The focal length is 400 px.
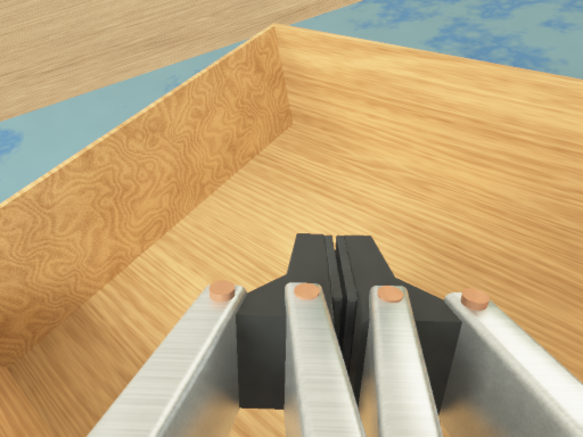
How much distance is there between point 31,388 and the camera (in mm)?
185

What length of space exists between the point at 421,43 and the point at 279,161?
18.1 centimetres

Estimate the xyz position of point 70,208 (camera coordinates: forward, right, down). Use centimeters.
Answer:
(18.6, -10.2, -0.4)

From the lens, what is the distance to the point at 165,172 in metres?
0.22

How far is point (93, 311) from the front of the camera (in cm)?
20.8

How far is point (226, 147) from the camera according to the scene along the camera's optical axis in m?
0.25

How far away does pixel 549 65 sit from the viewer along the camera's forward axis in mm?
292

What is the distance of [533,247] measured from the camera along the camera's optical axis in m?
0.19

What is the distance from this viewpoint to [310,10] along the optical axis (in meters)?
1.96

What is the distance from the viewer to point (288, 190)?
24.5cm

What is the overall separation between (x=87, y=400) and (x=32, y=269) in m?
0.06

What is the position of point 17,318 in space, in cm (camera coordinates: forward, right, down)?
(18.7, -12.8, 4.6)

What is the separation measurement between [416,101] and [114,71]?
77.94 inches

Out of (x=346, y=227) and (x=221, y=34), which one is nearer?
(x=346, y=227)

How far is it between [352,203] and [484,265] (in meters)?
0.08

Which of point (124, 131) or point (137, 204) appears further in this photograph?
point (137, 204)

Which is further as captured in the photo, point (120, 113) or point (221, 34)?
point (221, 34)
